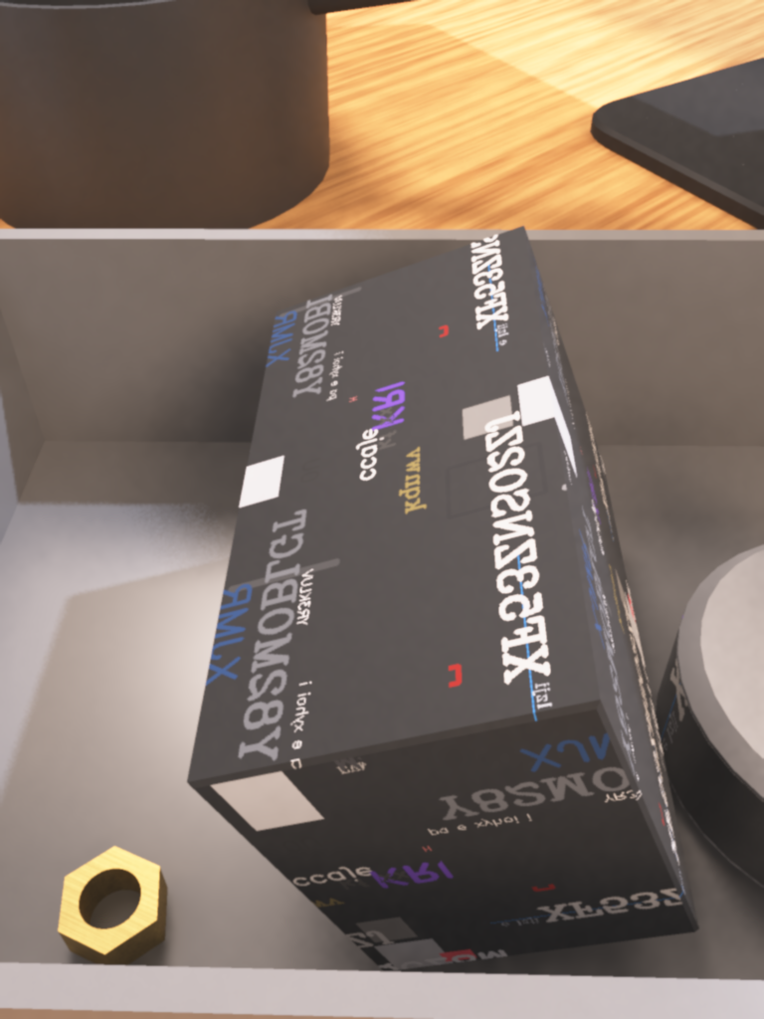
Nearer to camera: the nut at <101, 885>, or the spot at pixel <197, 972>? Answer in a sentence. In the comparison between the nut at <101, 885> and the spot at pixel <197, 972>, the closer to the camera is the spot at pixel <197, 972>.
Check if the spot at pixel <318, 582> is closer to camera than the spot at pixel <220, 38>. Yes.
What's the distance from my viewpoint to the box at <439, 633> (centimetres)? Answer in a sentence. The z-distance from the camera to the box at <439, 633> is 14.5 cm.
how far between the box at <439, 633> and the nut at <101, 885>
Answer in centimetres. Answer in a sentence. The distance separating the box at <439, 633> and the nut at <101, 885> is roughly 10.6 cm.
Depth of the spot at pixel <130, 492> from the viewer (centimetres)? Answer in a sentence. From the viewpoint of this photo, the spot at pixel <130, 492> is 29.5 cm away.
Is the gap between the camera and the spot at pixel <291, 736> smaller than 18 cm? Yes.
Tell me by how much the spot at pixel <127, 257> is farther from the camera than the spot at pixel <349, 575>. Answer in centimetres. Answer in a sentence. Measured from the camera, the spot at pixel <127, 257> sits behind the spot at pixel <349, 575> by 10.4 cm.
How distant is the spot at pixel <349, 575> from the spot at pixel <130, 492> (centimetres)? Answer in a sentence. From the spot at pixel <130, 492> to the spot at pixel <349, 575> it is 15.2 cm.
